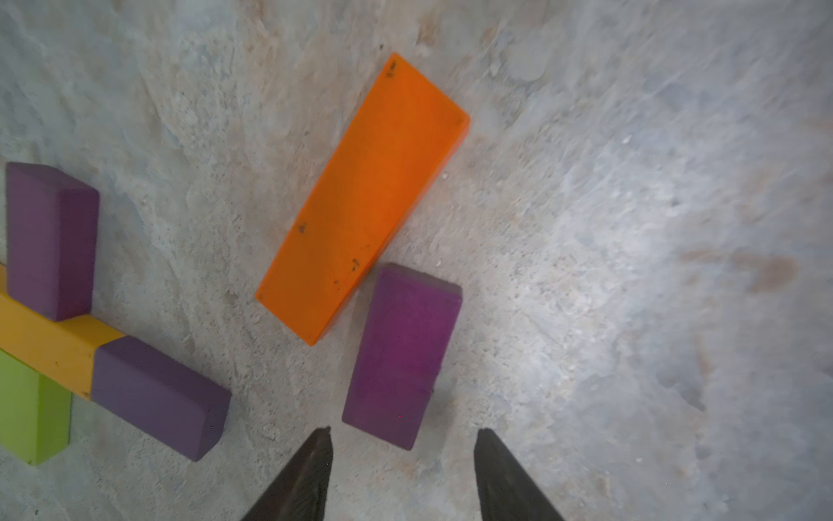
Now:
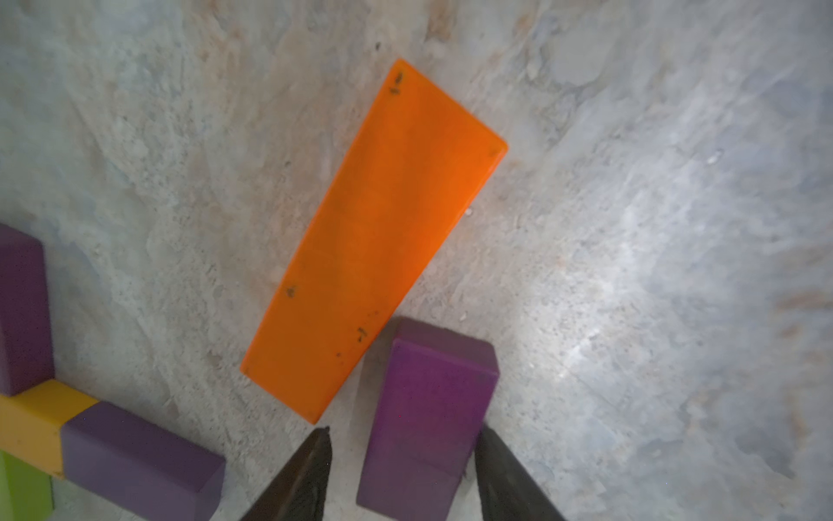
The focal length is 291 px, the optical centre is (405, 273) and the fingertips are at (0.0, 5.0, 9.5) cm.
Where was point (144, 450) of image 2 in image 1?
[163, 376]
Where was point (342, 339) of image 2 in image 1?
[339, 268]
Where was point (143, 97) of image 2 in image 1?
[199, 77]
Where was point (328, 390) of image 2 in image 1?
[326, 315]
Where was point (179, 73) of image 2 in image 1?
[229, 60]
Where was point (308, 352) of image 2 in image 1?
[311, 280]
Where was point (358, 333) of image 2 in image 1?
[352, 263]
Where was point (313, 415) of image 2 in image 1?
[312, 337]
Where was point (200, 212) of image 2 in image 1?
[233, 170]
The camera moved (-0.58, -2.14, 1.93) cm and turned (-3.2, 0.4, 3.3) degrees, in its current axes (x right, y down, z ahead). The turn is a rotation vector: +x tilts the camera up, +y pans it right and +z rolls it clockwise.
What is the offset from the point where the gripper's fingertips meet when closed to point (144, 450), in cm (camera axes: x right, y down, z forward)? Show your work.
In image 1: (163, 376)
Lens distortion: small
Without the rotation = (163, 376) rotated by (3.2, -0.4, -3.3) degrees = (170, 372)
Shift in y = 372 - 450 = -78 px
Pixels from centre = 372 - 273 = 99 px
Depth = (focal length × move down - pixels from centre × move ahead) / shift = (291 × (-2.14) - 99 × 1.93) / (-78) = (-622.74 - 191.07) / (-78) = -813.81 / (-78) = 10.4 cm
Right of the camera ≈ -9.3 cm
Down from the camera ≈ 5.9 cm
From the fingertips = (right, down, depth) - fingertips = (-9.3, 5.9, 10.4) - (0.0, 5.0, 9.5) = (-9.3, 0.9, 0.9) cm
If I closed now, would that point be between the fingertips? no
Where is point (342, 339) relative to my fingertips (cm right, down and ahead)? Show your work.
In image 1: (339, 268)
Lens distortion: small
Without the rotation = (339, 268) rotated by (3.2, -0.4, -3.3) degrees = (336, 256)
Shift in y = 256 - 339 = -83 px
Pixels from centre = 256 - 273 = -17 px
Depth = (focal length × move down - pixels from centre × move ahead) / shift = (291 × (-2.14) - (-17) × 1.93) / (-83) = (-622.74 - (-32.81)) / (-83) = -589.93 / (-83) = 7.1 cm
Right of the camera = (x - centre x) × depth / focal length = (342 - 405) × 7.1 / 291 = -1.5 cm
Down from the camera = (y - centre y) × depth / focal length = (339 - 273) × 7.1 / 291 = 1.6 cm
From the fingertips = (right, down, depth) - fingertips = (-1.5, 1.6, 7.1) - (0.0, 5.0, 9.5) = (-1.5, -3.4, -2.4) cm
If I closed now, would that point be between the fingertips? no
